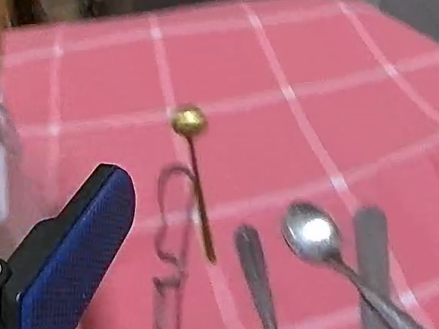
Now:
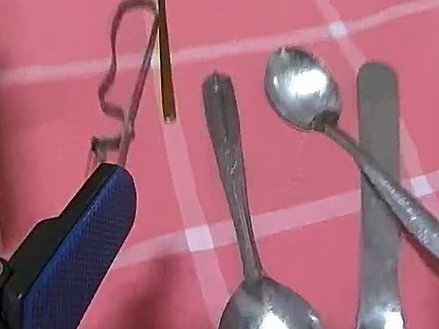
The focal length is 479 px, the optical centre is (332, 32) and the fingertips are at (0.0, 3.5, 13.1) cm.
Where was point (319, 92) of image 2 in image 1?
[325, 237]
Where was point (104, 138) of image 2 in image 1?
[163, 278]
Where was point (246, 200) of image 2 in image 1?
[274, 316]
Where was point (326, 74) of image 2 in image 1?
[329, 221]
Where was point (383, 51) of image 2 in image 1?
[375, 197]
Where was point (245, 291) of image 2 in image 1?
out of view
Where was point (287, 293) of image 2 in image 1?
out of view
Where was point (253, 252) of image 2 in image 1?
out of view
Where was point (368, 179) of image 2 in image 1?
[364, 297]
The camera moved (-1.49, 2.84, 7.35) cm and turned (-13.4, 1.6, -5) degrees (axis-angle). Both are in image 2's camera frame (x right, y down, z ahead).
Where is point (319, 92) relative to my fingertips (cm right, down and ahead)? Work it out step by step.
In image 1: (325, 237)
Lens distortion: too large to triangulate
Depth by eye ~ 22.8 cm
Right of the camera = (x - centre x) * depth / focal length = (319 - 332) * 22.8 / 479 = -0.6 cm
Down from the camera = (y - centre y) * depth / focal length = (92 - 32) * 22.8 / 479 = 2.9 cm
Offset = (right, down, depth) - fingertips = (-0.6, 2.9, 22.8) - (0.0, 3.5, 13.1) = (-0.6, -0.6, 9.7) cm
If I closed now, would that point be between the fingertips? no
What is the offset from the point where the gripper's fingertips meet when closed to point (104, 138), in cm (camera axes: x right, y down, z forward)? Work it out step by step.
In image 1: (163, 278)
Lens distortion: too large to triangulate
Depth by eye ~ 19.3 cm
Right of the camera ~ -10.2 cm
Down from the camera ~ 4.7 cm
Offset = (right, down, depth) - fingertips = (-10.2, 4.7, 19.3) - (0.0, 3.5, 13.1) = (-10.2, 1.2, 6.2) cm
If I closed now, would that point be between the fingertips? no
